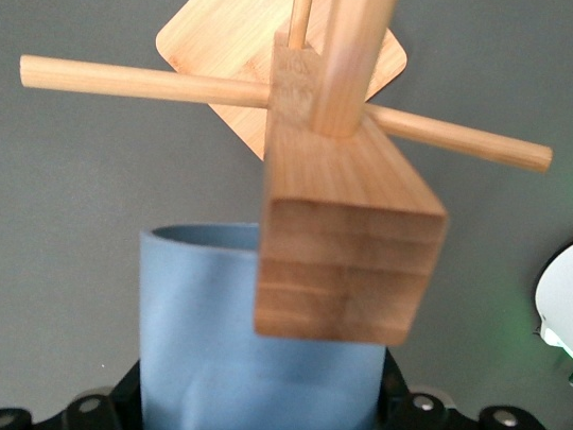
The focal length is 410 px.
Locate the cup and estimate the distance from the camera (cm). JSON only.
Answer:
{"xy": [254, 359], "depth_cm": 9.5}

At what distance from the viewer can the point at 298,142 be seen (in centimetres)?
8.3

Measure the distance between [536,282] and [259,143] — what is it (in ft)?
1.194

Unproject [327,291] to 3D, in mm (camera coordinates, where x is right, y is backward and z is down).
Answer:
(7, -70, 13)

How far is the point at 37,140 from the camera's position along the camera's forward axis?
0.391m

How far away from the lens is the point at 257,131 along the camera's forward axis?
38.6 centimetres

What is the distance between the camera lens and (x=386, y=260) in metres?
0.067

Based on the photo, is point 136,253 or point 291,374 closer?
point 291,374

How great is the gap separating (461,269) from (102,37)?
0.434 m

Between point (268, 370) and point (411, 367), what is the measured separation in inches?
19.79

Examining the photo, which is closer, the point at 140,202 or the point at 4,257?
the point at 140,202

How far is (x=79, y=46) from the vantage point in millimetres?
354

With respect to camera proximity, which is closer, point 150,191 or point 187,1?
point 187,1

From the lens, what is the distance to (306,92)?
124 mm

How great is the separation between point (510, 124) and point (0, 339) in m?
0.629

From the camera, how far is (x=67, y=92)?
0.372 metres

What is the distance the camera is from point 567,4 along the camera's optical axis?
0.346 meters

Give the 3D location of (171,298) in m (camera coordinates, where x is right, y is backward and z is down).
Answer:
(-0.027, -0.097, 0.020)
